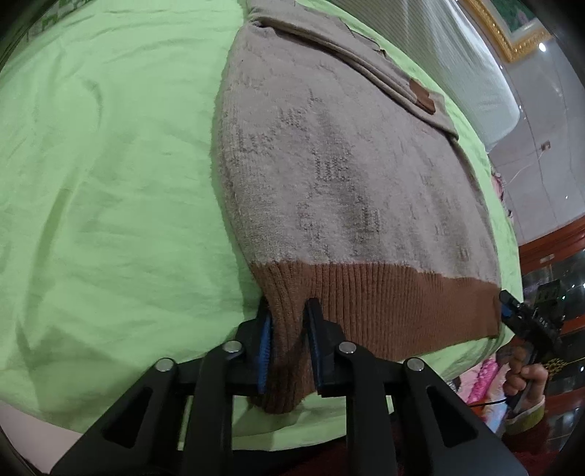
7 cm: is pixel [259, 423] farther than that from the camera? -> yep
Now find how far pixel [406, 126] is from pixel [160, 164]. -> I'd say 32.5 cm.
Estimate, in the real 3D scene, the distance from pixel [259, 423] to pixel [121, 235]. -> About 13.0 cm, straight-line.
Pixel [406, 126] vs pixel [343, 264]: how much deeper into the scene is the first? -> It's 13.0 cm farther away.
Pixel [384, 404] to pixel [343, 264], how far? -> Approximately 10.1 cm.
